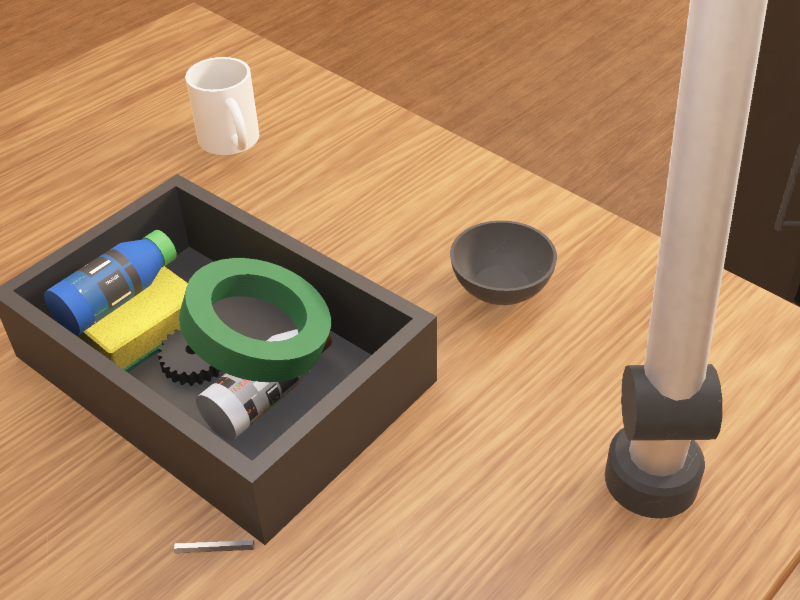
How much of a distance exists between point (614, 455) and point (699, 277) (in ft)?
0.57

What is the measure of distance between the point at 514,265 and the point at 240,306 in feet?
0.82

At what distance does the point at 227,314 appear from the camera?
0.90 m

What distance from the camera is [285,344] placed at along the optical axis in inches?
30.19

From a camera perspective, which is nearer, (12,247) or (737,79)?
(737,79)

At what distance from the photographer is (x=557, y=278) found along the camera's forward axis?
92.5cm

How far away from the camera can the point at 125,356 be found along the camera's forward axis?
2.748ft

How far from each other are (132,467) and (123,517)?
45mm

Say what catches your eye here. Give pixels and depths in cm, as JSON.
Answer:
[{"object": "bowl", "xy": [503, 261], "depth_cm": 93.3}, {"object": "mug", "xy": [223, 108], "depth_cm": 103.7}]

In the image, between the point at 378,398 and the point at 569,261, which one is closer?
the point at 378,398

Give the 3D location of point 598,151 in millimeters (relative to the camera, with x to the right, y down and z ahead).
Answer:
(440, -329, 2258)

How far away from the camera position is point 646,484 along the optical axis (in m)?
0.72

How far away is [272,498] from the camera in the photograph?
2.324ft

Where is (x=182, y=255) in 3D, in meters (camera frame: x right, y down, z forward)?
(-0.204, -0.042, 0.956)

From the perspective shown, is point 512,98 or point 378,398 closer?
point 378,398

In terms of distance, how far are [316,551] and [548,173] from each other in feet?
5.23

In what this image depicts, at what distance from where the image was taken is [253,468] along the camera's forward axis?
68.6 cm

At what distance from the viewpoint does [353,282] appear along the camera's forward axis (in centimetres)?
81.7
